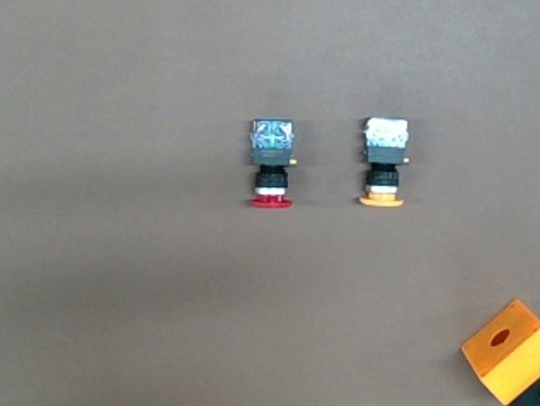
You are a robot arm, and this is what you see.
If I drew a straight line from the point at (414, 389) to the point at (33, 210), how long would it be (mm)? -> ~398mm.
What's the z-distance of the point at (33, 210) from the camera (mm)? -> ~620mm.
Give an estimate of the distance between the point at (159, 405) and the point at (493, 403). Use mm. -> ~324mm.
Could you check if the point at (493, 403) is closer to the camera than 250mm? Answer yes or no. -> No.
